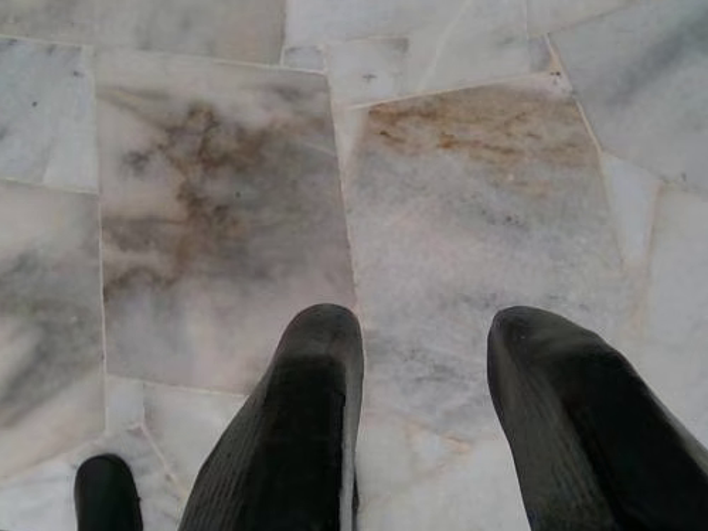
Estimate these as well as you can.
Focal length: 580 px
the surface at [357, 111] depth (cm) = 76.0
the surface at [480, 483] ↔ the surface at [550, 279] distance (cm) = 25.6
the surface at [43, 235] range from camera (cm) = 74.4
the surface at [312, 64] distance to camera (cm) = 77.9
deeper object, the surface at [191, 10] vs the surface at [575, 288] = surface at [191, 10]
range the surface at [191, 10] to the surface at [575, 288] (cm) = 63.8
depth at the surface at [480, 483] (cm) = 64.8
